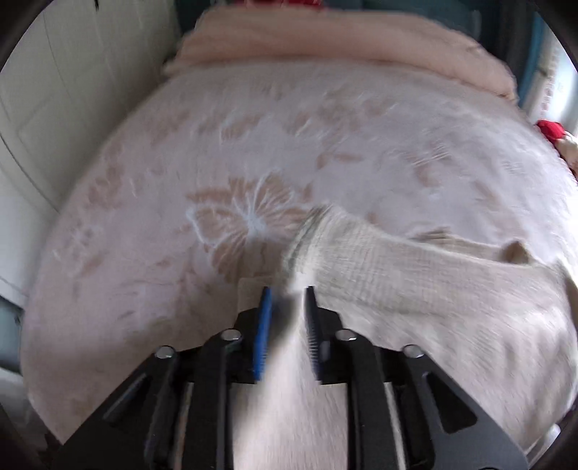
- Point to the cream knit garment. If something is missing from the image, reply "missing".
- (397, 274)
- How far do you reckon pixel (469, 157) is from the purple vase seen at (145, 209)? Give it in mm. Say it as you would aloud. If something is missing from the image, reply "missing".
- missing
- Give the pixel coordinates of a pink floral bedspread. If something is missing from the image, reply "missing".
- (252, 144)
